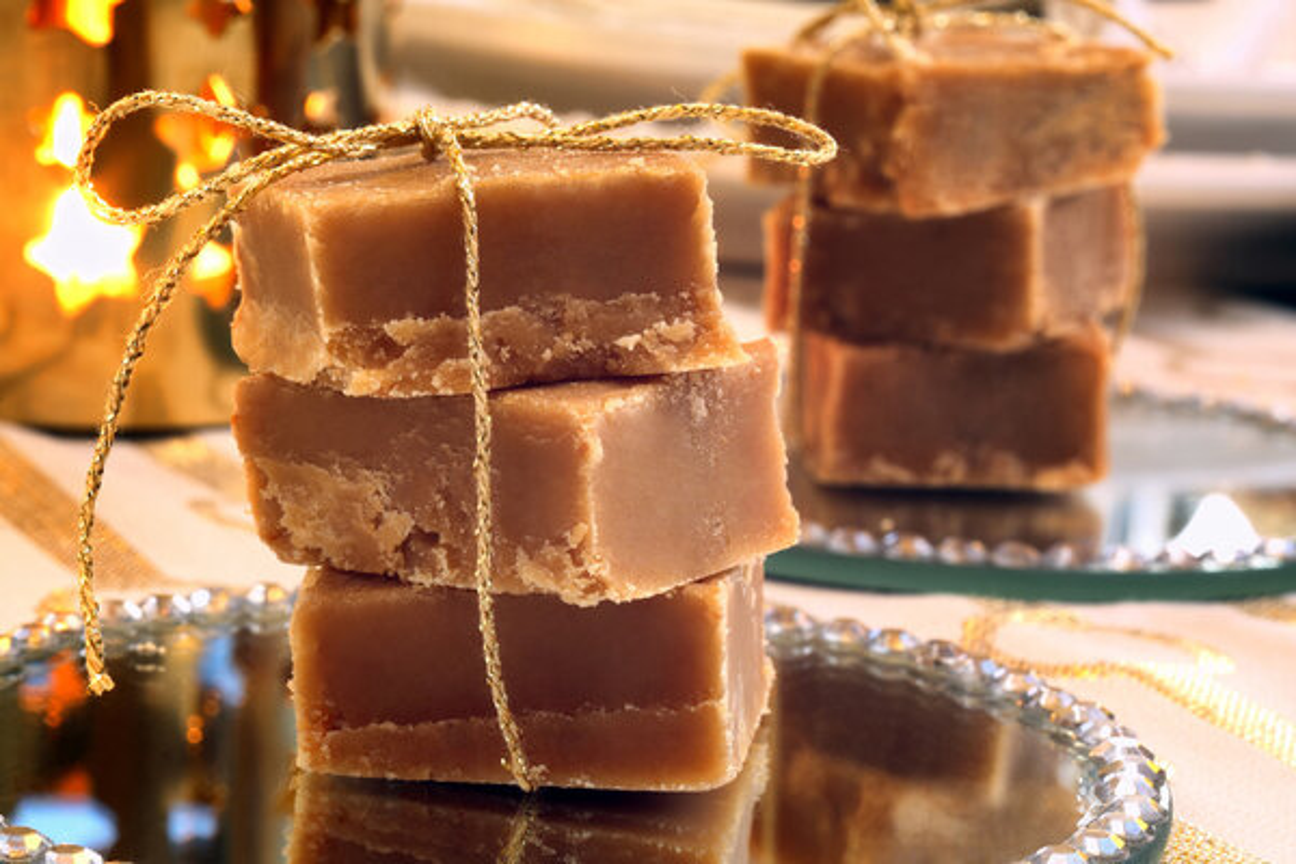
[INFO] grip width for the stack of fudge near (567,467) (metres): 0.04
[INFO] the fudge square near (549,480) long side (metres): 0.04
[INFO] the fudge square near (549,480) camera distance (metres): 0.21
